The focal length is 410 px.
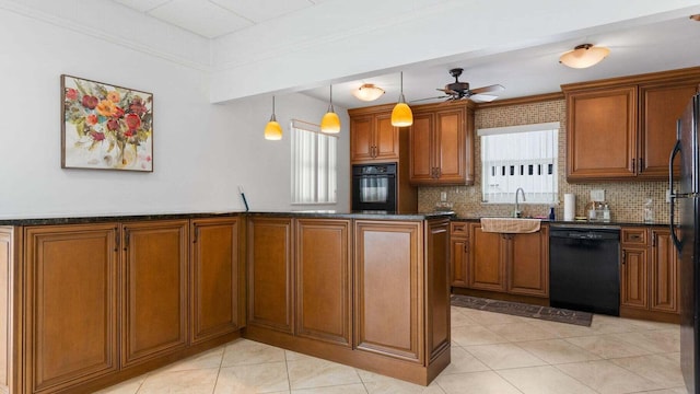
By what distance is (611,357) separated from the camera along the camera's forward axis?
3160 millimetres

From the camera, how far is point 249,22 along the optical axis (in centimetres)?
342

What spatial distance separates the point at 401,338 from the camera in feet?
9.06

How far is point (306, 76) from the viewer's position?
10.5ft

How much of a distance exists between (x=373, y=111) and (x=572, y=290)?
340cm

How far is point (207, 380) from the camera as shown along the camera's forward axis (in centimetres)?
278

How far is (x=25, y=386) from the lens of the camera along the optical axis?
7.35ft

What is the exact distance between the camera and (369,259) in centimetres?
292

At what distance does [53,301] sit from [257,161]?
232 cm

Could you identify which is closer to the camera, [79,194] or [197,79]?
[79,194]

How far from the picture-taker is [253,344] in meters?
3.47

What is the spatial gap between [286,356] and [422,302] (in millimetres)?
1216

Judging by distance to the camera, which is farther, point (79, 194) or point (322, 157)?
point (322, 157)

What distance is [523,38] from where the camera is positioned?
2381 millimetres

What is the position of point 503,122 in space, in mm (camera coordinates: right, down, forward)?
(2064, -1006, 5539)

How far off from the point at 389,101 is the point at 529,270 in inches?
111

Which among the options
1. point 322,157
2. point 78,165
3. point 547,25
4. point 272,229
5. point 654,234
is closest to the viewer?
point 547,25

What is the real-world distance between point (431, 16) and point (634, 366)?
113 inches

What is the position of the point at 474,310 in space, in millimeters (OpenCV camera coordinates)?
(1367, 1246, 4539)

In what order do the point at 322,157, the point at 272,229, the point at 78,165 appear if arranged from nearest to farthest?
the point at 78,165 < the point at 272,229 < the point at 322,157

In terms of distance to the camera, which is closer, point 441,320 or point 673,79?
point 441,320

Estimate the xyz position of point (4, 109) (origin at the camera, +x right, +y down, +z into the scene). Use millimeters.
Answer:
(-2097, -528, 2506)

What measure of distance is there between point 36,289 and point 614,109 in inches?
210
